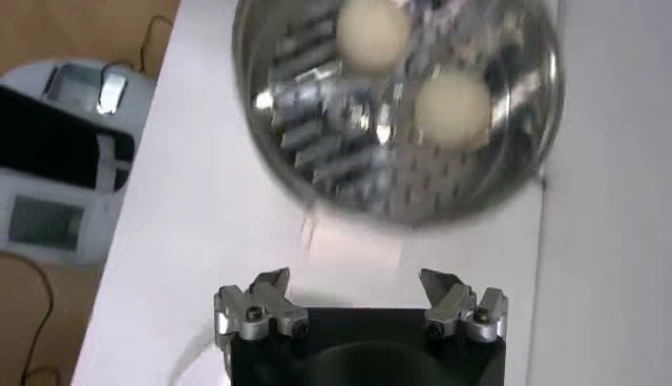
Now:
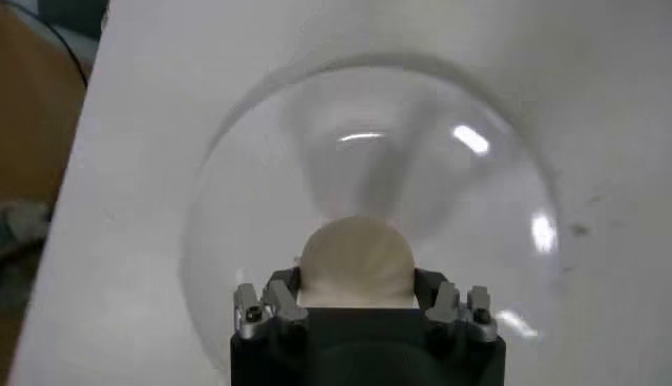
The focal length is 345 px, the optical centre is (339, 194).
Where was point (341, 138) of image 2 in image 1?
hidden
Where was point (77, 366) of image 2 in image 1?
out of view
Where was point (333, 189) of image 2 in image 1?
hidden
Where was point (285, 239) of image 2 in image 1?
out of view
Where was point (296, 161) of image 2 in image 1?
hidden
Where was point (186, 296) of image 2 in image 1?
out of view
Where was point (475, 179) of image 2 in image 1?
hidden
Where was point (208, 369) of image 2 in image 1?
out of view
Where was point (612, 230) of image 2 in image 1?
hidden
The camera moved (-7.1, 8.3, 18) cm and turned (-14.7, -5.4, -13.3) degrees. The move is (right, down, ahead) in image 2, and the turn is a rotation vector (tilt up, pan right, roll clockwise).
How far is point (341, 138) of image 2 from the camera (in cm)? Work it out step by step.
Match in image 1: hidden, so can't triangulate
Depth by eye: about 30.0 cm
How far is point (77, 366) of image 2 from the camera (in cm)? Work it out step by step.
Match in image 1: out of view, so can't triangulate
Depth by eye: about 32.9 cm
